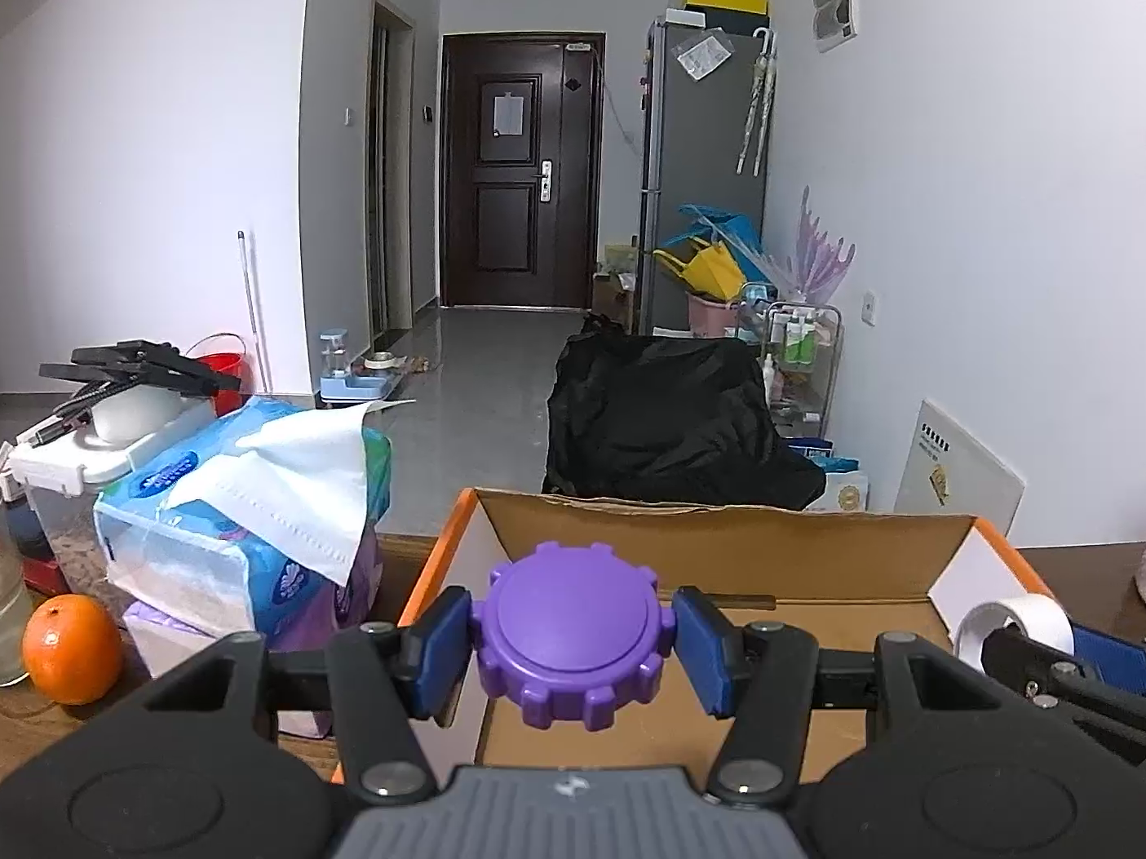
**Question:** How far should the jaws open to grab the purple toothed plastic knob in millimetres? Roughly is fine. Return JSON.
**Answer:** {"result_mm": 46}

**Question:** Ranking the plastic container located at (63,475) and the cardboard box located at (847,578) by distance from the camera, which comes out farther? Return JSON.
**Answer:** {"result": "cardboard box"}

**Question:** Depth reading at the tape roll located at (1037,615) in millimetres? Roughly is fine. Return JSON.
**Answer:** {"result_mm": 155}

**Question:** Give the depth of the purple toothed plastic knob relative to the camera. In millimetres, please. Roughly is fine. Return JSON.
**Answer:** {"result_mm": 134}

